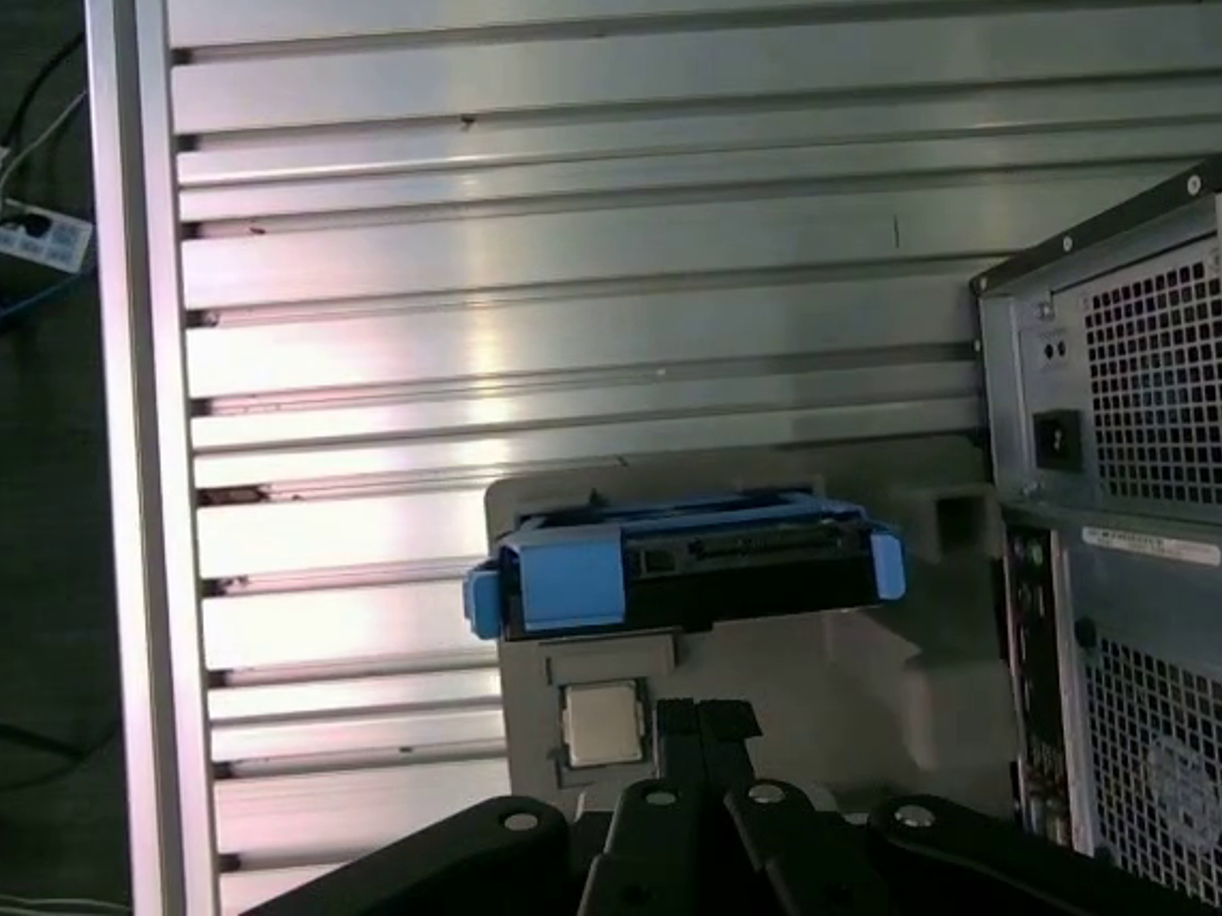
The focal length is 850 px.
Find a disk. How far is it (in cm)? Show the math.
Pixel: (681, 570)
Opposite edges: (465, 584), (899, 544)
Span in the image = √((899 − 465)² + (584 − 544)²) = 436 px
Real span ≈ 10.9 cm
Depth = focal length × real span / span in the image = 850 × 10.9 / 436 = 21.2 cm
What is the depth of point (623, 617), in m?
0.219
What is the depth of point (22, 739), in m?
1.157
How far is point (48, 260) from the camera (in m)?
1.168
